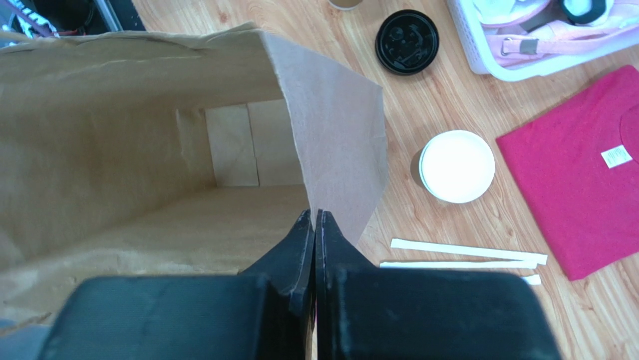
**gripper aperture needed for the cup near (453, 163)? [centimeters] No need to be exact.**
9 cm

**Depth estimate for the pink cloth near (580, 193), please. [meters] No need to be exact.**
0.48 m

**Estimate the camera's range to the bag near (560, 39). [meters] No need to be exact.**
0.42 m

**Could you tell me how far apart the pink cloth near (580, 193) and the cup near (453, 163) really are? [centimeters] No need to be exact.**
25 cm

